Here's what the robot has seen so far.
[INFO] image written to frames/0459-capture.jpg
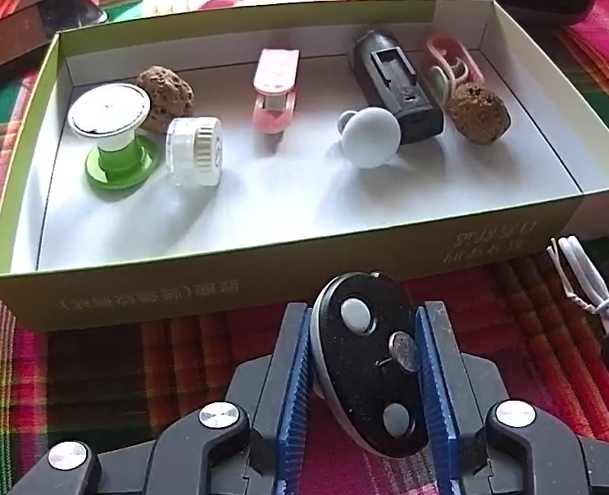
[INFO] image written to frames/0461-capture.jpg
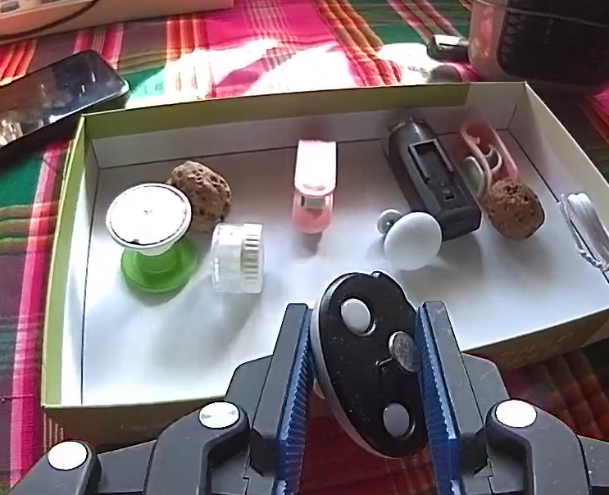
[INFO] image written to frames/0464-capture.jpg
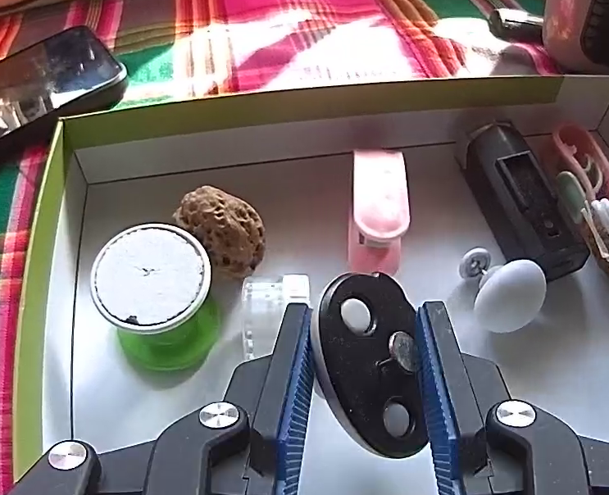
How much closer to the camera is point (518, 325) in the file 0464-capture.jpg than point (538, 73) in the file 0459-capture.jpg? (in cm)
7.0 centimetres
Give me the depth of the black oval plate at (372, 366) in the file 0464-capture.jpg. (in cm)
about 10.9 centimetres
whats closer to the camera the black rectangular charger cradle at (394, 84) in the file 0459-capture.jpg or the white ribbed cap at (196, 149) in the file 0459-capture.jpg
the white ribbed cap
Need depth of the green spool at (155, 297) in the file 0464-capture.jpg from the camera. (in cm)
about 12.7 centimetres
